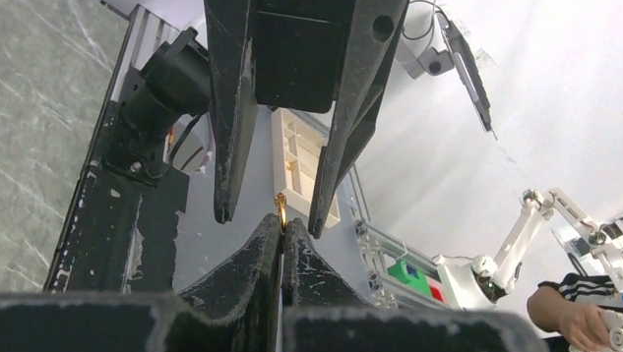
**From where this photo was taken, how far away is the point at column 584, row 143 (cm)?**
149.6 cm.

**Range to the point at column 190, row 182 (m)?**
0.561 m.

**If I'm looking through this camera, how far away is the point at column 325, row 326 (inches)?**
1.3 in.

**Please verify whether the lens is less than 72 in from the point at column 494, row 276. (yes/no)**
Yes.

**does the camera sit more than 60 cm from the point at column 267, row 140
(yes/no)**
Yes.

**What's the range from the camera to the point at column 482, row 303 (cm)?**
92.3 cm.

